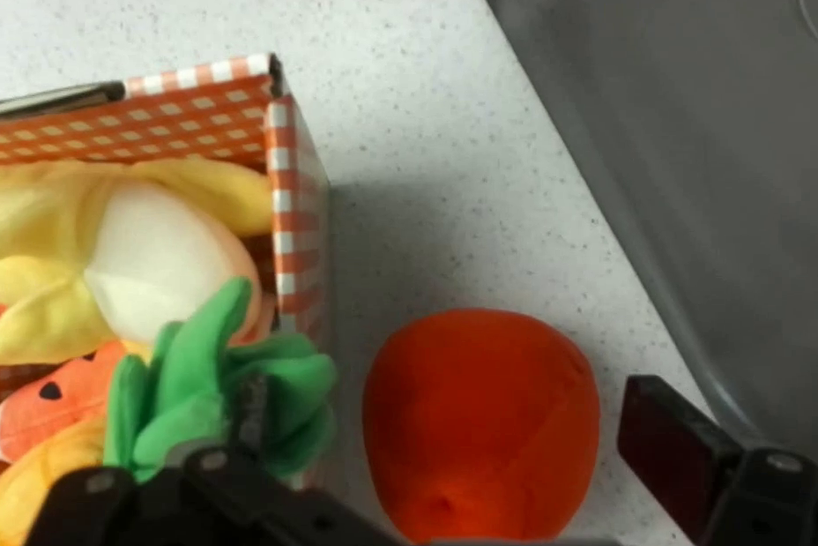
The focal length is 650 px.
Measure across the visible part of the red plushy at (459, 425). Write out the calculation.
Actual size ≈ 7.2 cm
Edge pixels: (362, 428), (599, 422)
Size in the image = √((599 - 362)² + (428 - 422)²) = 237 px
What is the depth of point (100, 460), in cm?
18.2
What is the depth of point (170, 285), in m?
0.191
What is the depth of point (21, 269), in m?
0.195
